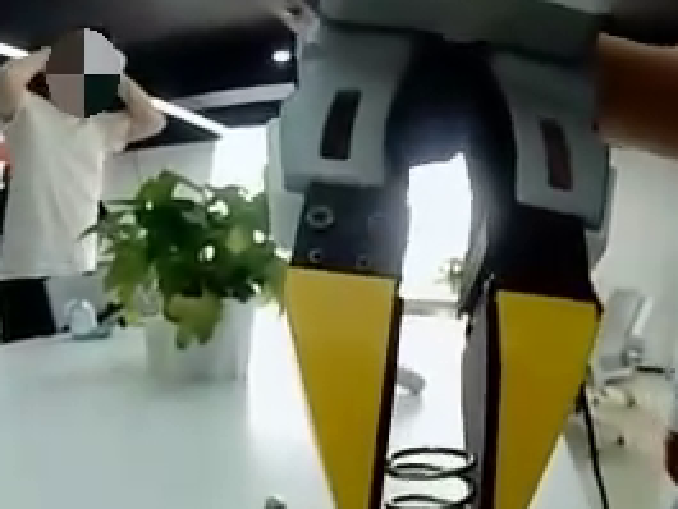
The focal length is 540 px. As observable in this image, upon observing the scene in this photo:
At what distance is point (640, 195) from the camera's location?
422.5 cm

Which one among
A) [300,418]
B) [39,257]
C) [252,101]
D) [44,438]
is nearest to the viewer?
[44,438]

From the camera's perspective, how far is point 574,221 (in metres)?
0.109

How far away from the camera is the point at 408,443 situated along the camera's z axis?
52.9 centimetres

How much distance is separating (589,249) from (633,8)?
4164 mm

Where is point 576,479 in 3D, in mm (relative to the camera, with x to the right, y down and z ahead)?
(216, 201, 423)

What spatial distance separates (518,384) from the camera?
88mm

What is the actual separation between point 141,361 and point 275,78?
4748 mm

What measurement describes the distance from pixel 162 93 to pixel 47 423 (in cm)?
541.2

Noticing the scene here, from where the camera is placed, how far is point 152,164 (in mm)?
5849

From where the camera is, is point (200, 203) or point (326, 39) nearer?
point (326, 39)

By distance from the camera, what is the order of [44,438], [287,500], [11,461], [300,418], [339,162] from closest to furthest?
[339,162] → [287,500] → [11,461] → [44,438] → [300,418]

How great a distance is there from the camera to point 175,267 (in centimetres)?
76.7

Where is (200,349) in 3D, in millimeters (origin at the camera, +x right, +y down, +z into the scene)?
(-212, 135, 790)

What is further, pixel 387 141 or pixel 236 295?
pixel 236 295

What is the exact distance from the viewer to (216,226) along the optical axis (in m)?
0.784

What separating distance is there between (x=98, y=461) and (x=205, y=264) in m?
0.368

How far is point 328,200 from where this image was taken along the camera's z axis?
0.109 metres

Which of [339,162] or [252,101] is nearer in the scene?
[339,162]

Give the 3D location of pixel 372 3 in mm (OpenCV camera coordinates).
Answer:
(6, -69, 135)

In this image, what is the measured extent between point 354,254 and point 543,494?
39.4 cm

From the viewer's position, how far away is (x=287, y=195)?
0.371ft

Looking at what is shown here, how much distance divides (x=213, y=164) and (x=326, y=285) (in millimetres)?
5894
